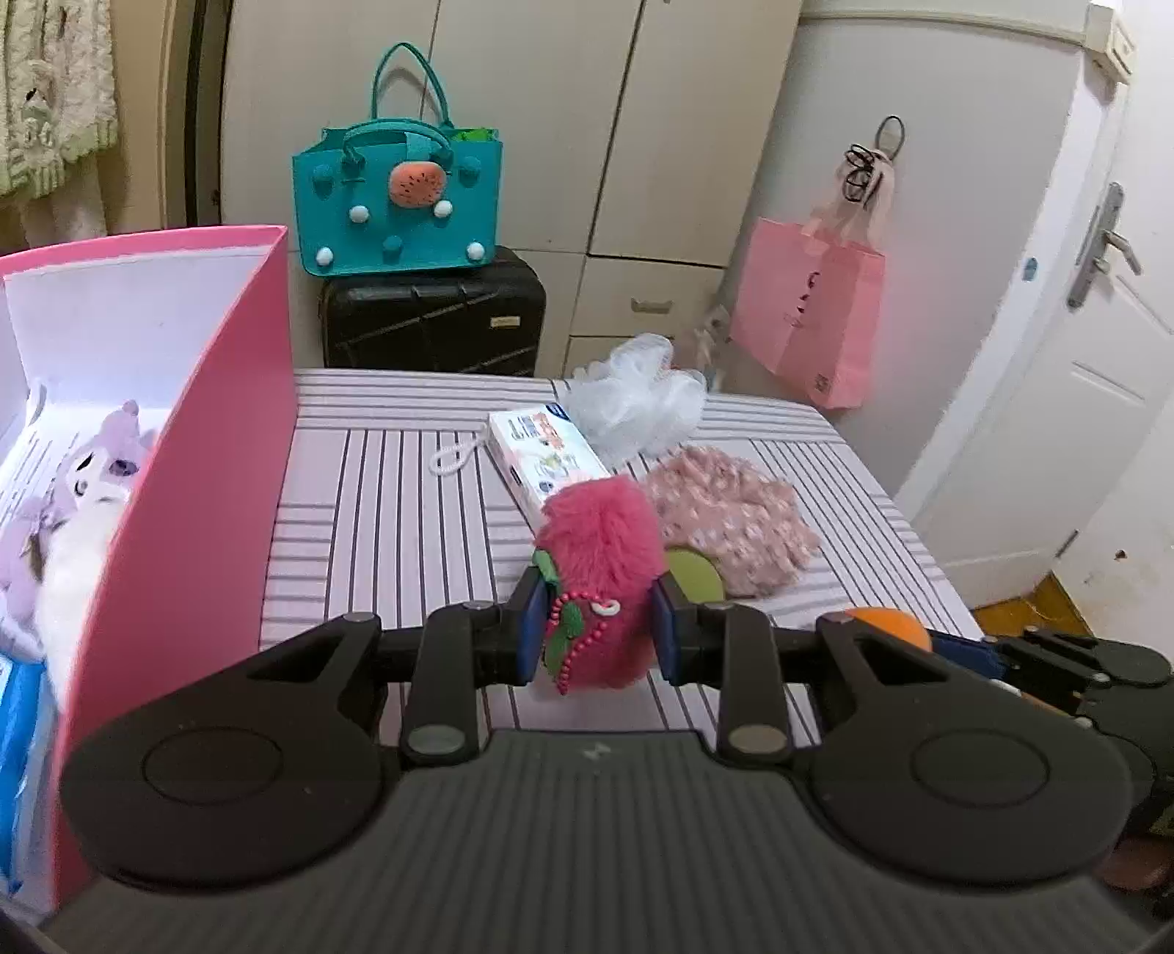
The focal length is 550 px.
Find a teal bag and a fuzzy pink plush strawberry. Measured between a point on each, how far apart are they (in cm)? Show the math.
Teal bag: at (400, 199), depth ~ 65.1 cm
Fuzzy pink plush strawberry: at (599, 566), depth ~ 13.6 cm
Offset across the image ~ 45.0 cm
Depth offset = 65.1 - 13.6 = 51.5 cm
Straight-line distance = sqrt(offset across the image**2 + depth offset**2) = sqrt(45.0**2 + 51.5**2) = 68.4 cm
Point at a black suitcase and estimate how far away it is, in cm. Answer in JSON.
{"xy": [434, 323], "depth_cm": 78.6}
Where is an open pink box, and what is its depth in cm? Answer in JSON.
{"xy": [184, 478], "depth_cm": 11.3}
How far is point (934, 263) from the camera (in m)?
0.666
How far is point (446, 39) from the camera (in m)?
0.685
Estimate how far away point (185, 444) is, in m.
0.113
